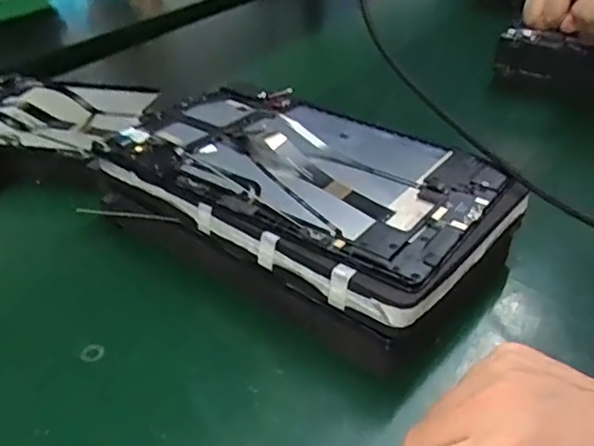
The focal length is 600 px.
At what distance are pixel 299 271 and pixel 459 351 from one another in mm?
99

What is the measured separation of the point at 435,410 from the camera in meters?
0.21

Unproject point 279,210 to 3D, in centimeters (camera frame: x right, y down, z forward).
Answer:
(-1.0, -0.7, 34.2)

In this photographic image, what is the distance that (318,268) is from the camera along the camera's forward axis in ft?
1.02

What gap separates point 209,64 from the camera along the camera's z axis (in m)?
1.89

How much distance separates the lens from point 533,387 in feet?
0.64

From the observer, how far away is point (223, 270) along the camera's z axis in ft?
1.20

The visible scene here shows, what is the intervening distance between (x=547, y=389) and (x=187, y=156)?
0.867ft

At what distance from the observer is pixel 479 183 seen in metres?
0.36

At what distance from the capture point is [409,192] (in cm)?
36.2

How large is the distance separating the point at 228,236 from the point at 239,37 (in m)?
1.61

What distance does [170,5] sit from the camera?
1511 millimetres

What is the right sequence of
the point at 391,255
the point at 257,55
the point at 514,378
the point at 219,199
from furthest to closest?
the point at 257,55
the point at 219,199
the point at 391,255
the point at 514,378

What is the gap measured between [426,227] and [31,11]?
3.348 feet

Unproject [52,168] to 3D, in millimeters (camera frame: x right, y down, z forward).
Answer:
(-184, -41, 468)

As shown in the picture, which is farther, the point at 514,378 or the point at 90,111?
the point at 90,111

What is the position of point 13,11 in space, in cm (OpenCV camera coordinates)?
(-49.8, -37.2, 109.4)

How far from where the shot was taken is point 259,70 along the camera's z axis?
75.94 inches

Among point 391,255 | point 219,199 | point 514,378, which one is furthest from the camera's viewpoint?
point 219,199

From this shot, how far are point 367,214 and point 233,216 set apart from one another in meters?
0.08

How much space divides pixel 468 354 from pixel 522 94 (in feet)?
1.25

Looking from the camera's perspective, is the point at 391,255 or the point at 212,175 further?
the point at 212,175
